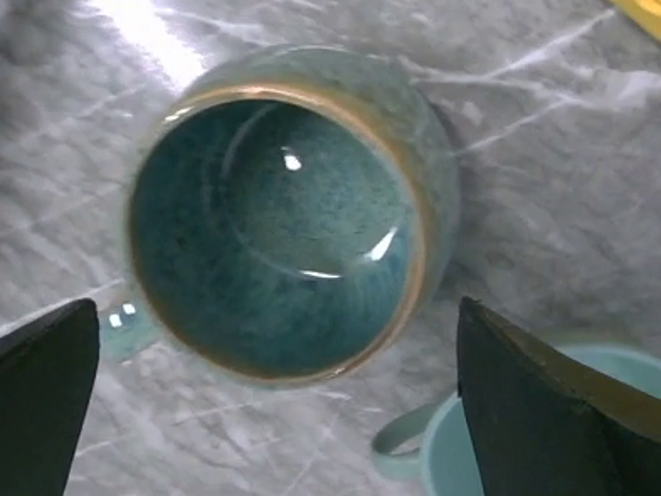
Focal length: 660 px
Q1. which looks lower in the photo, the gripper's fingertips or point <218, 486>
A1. Point <218, 486>

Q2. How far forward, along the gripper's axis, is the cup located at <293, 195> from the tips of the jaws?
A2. 0.099 meters

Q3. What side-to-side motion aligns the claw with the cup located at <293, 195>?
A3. Right by 0.003 meters

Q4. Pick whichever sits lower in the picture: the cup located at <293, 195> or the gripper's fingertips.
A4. The gripper's fingertips

